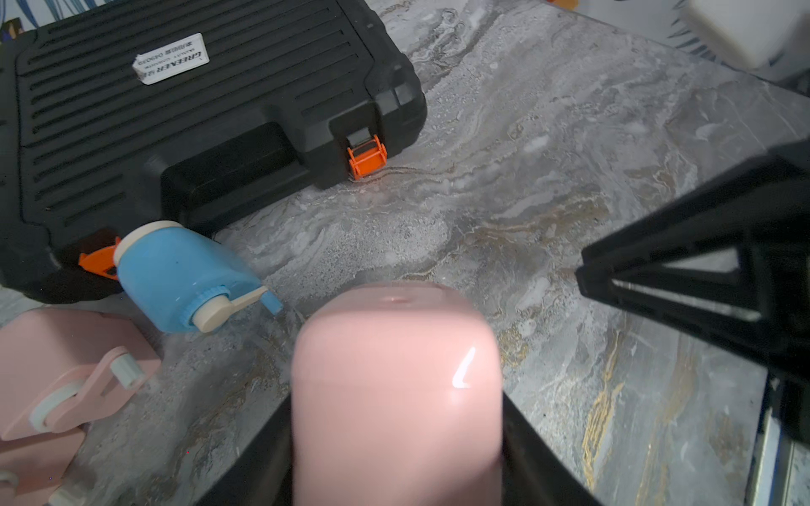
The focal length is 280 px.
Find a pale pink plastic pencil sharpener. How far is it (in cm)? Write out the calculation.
Location: (398, 383)
Edges: (291, 394), (502, 394)
Size in pixels = 502 - 291 = 211 px
Physical size ≈ 5.1 cm
Distance from the camera = focal length · physical size / size in pixels = 280 · 5.1 / 211 = 6.8 cm
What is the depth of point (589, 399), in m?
0.230
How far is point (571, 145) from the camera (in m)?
0.301
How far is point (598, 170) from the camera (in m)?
0.291
